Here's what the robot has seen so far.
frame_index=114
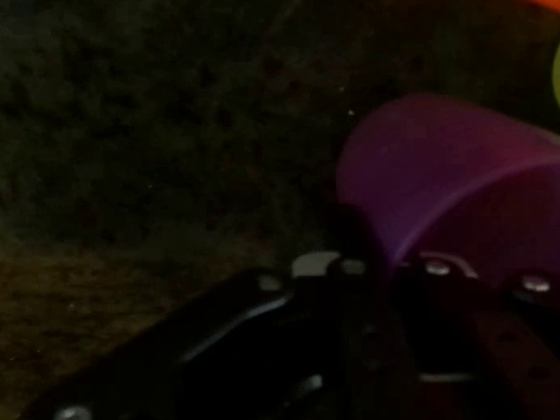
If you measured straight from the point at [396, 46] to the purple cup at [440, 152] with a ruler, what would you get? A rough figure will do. 8 centimeters.
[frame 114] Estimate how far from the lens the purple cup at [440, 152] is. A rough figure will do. 17 centimeters.
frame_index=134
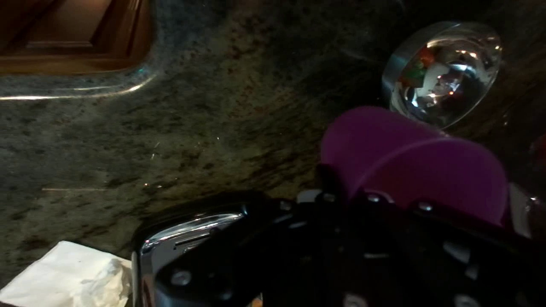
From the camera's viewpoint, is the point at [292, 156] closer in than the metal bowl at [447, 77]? Nope.
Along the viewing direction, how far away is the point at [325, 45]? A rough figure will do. 32 centimeters.
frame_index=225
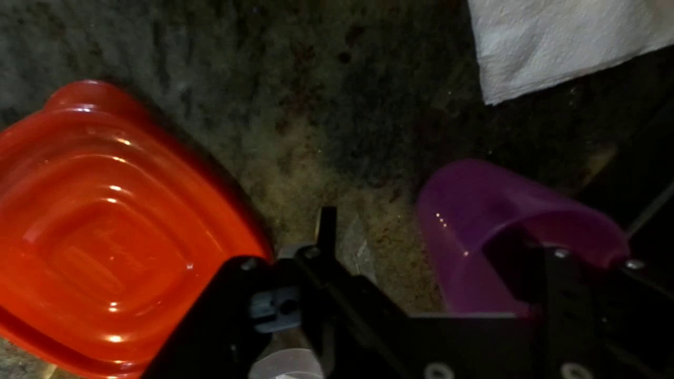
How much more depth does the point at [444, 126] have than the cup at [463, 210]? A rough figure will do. 4 centimeters.
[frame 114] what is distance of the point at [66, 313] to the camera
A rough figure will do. 25 centimeters.
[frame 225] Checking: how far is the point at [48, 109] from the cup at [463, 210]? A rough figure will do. 19 centimeters.
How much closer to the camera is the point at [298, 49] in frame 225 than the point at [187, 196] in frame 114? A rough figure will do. 5 centimeters.
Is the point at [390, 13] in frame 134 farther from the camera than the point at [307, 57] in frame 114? Yep.
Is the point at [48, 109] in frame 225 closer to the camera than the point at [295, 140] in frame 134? Yep.
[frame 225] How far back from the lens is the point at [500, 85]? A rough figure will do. 20 centimeters.
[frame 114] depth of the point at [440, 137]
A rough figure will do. 17 centimeters.
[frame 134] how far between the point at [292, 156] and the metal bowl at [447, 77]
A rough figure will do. 20 centimeters.
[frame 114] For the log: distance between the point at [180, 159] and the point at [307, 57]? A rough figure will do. 6 centimeters.
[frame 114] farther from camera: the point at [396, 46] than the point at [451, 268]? Yep.
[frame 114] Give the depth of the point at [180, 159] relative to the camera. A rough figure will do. 23 centimeters.
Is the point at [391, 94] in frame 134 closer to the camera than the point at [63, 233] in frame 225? Nope.
